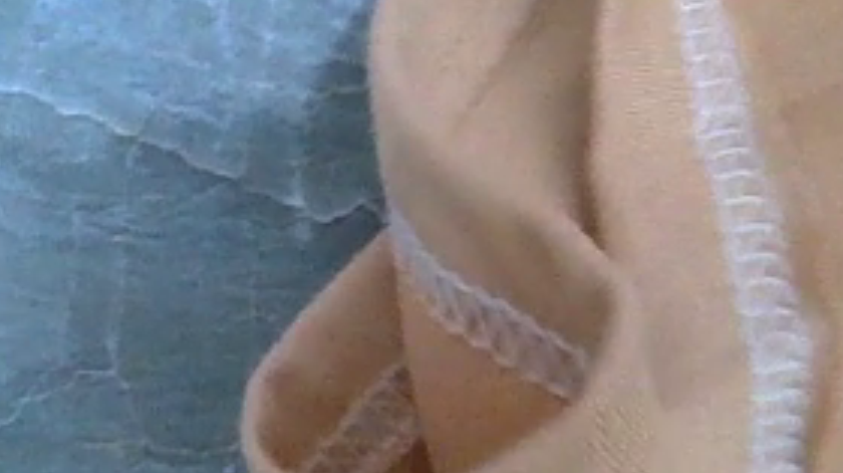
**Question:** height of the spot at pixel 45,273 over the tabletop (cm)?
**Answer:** 0.0

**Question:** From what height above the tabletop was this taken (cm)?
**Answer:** 14.0

